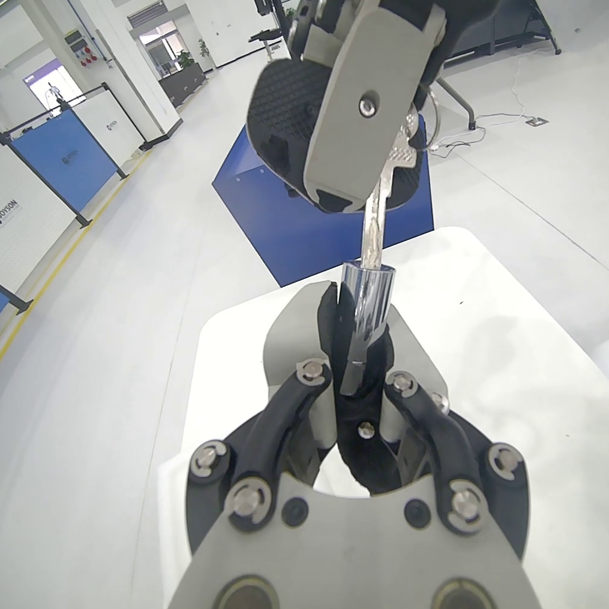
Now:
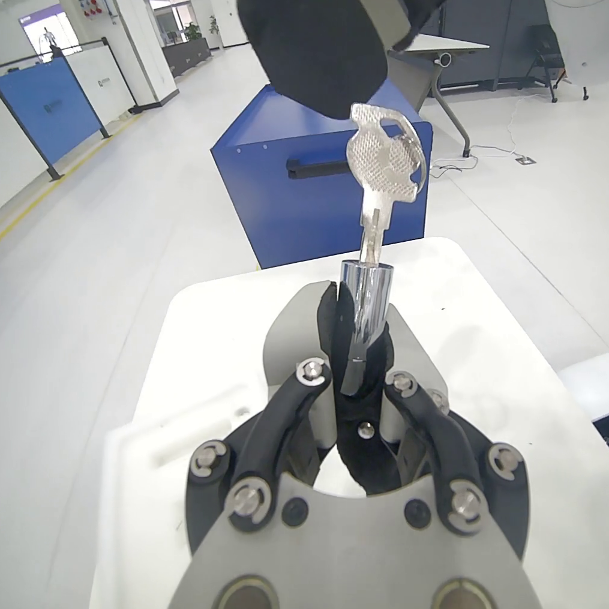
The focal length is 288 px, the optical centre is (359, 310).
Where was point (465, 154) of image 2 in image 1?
[471, 127]
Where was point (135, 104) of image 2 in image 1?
[145, 140]
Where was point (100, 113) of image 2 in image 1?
[114, 156]
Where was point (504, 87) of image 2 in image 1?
[503, 48]
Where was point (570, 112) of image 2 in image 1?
[577, 61]
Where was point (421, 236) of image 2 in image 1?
[431, 228]
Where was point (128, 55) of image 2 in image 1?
[129, 95]
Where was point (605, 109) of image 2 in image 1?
out of view
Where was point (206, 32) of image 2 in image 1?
[198, 57]
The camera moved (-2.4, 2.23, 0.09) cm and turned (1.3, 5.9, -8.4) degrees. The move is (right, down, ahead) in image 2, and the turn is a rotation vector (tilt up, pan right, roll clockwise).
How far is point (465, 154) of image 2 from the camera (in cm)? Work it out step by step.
Match in image 1: (471, 127)
Lens distortion: too large to triangulate
Depth: about 235.1 cm
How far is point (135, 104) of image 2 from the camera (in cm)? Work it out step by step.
Match in image 1: (145, 140)
Lens distortion: too large to triangulate
Depth: about 429.7 cm
